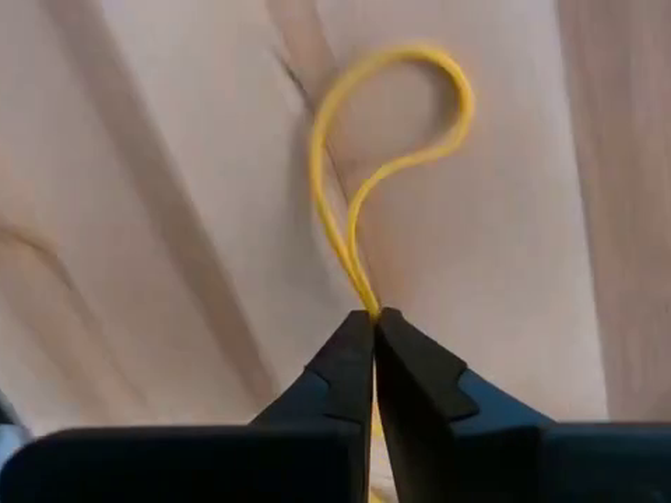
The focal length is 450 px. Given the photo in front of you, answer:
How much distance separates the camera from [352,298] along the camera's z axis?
0.114 meters

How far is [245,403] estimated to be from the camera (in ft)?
0.438

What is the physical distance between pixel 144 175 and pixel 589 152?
9.8 cm

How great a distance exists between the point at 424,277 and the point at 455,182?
2.4cm

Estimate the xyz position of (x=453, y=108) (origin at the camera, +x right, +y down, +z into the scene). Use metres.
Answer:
(0.024, -0.029, 0.092)

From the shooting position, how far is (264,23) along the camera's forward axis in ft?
0.291

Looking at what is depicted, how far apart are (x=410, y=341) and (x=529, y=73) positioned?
0.057 m

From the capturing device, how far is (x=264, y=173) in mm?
102

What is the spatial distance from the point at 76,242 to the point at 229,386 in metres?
0.057

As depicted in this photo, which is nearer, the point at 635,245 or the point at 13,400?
the point at 635,245

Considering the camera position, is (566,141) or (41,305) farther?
(41,305)

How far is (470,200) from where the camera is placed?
0.328ft

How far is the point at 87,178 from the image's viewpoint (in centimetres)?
10.7

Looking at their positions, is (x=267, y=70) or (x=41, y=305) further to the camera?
(x=41, y=305)

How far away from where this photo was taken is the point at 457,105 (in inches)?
3.62

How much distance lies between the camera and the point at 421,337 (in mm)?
86

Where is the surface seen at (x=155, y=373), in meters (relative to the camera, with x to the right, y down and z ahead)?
(-0.052, 0.036, 0.132)
